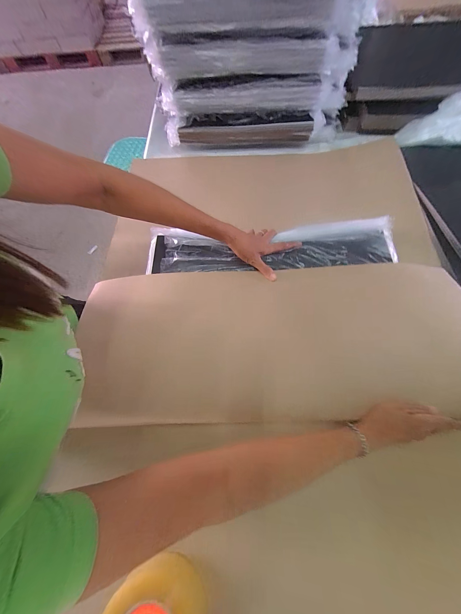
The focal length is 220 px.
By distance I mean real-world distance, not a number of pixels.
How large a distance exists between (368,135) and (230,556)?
101.1 cm

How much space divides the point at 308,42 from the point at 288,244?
16.74 inches

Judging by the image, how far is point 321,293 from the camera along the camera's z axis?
1.508 ft

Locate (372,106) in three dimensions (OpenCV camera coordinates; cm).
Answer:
(38.4, -54.3, 60.1)

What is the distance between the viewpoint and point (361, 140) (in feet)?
2.137

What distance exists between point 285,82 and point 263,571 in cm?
96.3

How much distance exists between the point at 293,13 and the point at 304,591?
98.8 centimetres

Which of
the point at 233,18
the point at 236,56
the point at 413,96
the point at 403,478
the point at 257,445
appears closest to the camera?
the point at 257,445

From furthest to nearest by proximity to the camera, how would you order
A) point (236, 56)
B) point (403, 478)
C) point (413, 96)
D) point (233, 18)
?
1. point (413, 96)
2. point (236, 56)
3. point (233, 18)
4. point (403, 478)

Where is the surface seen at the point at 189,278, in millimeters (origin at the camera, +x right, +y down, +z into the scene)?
(-88, -60, 476)

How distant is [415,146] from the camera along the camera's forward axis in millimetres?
598

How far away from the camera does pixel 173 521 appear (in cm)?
22.1

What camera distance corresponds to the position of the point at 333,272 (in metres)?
0.455

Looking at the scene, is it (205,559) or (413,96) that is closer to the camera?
(205,559)

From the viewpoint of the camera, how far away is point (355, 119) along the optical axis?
24.84 inches

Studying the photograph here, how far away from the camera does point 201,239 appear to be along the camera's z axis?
1.612ft

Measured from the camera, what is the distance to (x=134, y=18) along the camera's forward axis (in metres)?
0.438

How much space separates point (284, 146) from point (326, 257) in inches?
16.03

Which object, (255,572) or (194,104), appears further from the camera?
(194,104)

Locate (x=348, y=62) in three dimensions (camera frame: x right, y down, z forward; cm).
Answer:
(27.9, -57.9, 52.7)

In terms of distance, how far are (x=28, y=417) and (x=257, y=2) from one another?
29.46 inches

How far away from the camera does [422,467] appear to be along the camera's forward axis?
35.9 cm

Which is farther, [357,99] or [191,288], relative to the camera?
[357,99]
